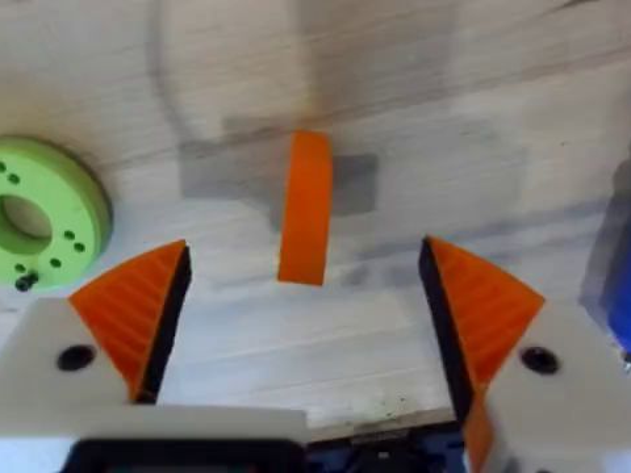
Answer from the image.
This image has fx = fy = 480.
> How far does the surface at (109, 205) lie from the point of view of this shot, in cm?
About 27 centimetres.
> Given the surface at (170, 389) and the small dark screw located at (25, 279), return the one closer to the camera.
The small dark screw located at (25, 279) is nearer.
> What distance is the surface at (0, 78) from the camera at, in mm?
I'd say 238 millimetres.
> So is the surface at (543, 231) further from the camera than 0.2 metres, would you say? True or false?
true
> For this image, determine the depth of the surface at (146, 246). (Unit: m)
It's about 0.29 metres away.
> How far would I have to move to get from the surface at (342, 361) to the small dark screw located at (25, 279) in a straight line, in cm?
Just about 21 centimetres.
